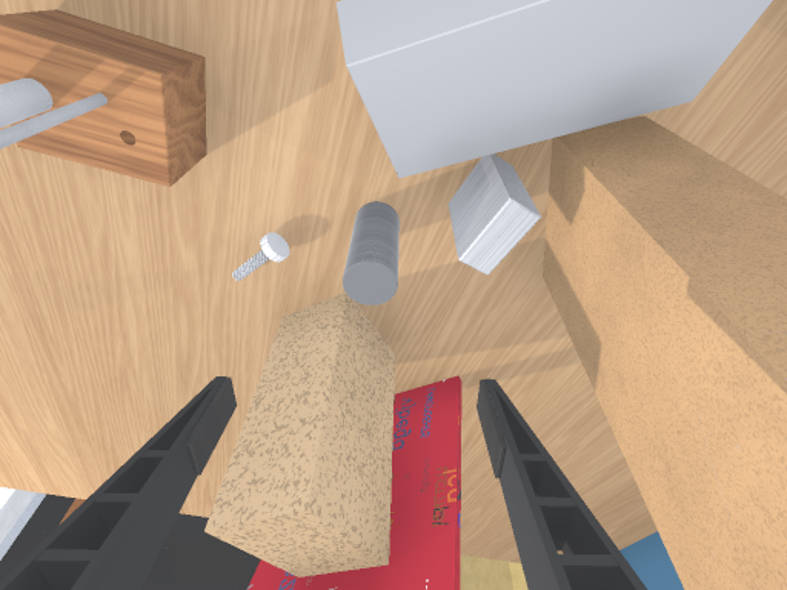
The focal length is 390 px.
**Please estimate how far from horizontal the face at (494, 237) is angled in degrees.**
about 0 deg

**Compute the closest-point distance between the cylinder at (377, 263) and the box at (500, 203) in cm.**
about 3.2 cm

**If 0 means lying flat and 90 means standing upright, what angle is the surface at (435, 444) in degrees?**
about 72 deg

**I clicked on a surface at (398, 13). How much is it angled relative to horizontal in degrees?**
about 50 deg

